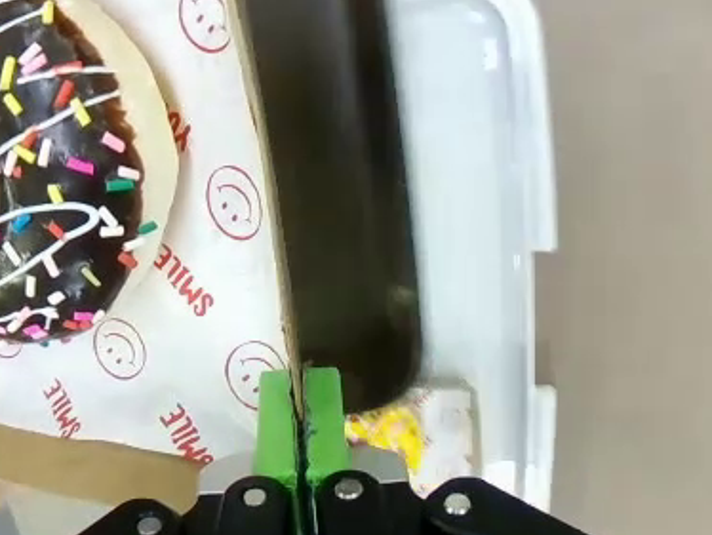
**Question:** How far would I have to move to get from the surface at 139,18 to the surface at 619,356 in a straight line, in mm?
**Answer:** ~418 millimeters

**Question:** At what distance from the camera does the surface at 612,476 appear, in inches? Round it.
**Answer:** ~20 inches

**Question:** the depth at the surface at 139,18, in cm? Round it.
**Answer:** ~15 centimeters

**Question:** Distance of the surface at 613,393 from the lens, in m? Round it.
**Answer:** ~0.48 meters

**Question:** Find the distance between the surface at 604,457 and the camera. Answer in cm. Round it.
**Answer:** ~50 centimeters

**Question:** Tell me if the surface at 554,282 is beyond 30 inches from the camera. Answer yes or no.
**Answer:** no

